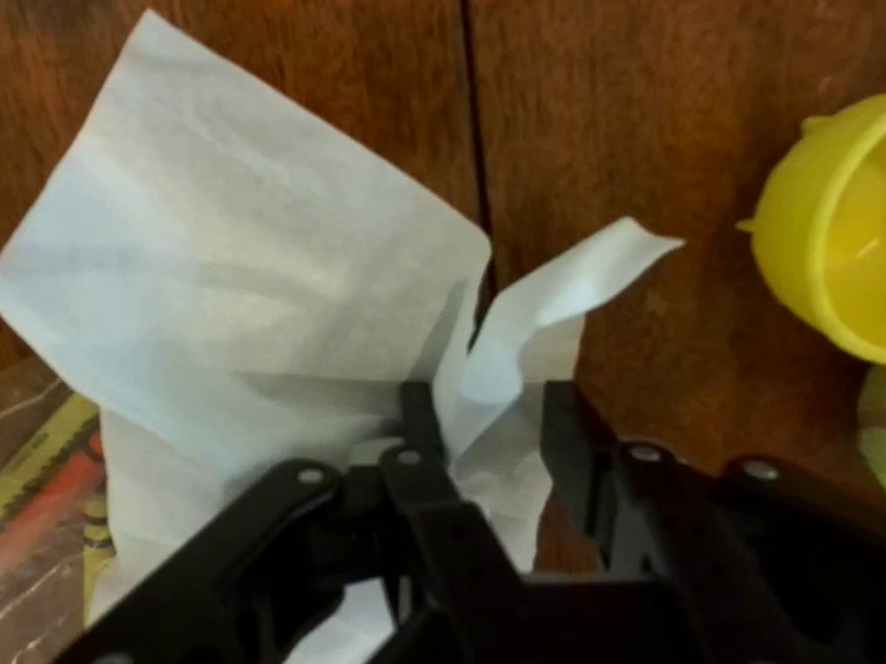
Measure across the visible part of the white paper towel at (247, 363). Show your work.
True size ≈ 13.7 cm
Opposite edges: (0, 256), (546, 492)
Size in pixels = sqrt((546 - 0)^2 + (492 - 256)^2) = 595 px
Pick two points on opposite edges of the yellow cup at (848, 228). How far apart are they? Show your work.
True size ≈ 5.2 cm
Opposite edges: (848, 108), (848, 350)
Size in pixels = 350 - 108 = 242 px
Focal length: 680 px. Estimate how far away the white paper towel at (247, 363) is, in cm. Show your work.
Distance = focal length * true size / size in pixels = 680 * 13.7 / 595 = 15.7 cm
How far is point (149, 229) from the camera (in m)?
0.146
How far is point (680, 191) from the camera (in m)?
0.164
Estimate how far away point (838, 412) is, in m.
0.192
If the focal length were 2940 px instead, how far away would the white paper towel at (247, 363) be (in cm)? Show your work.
Distance = focal length * true size / size in pixels = 2940 * 13.7 / 595 = 67.7 cm
